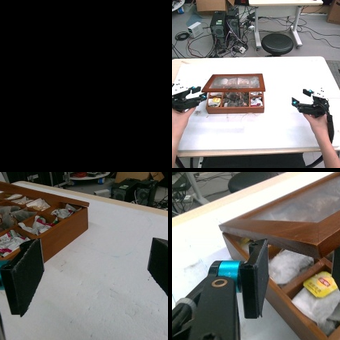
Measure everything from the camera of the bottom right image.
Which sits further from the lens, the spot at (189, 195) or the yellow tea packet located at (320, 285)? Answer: My answer is the spot at (189, 195).
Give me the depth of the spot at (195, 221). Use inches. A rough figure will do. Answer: About 15in from the camera.
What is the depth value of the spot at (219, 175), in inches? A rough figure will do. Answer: Maybe 91in.
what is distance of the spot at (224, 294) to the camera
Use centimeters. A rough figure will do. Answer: The camera is 7cm from the spot at (224, 294).
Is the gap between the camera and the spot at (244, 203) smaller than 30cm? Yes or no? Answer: no
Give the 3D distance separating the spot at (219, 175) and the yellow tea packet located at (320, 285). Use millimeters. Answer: About 2439mm, straight-line.
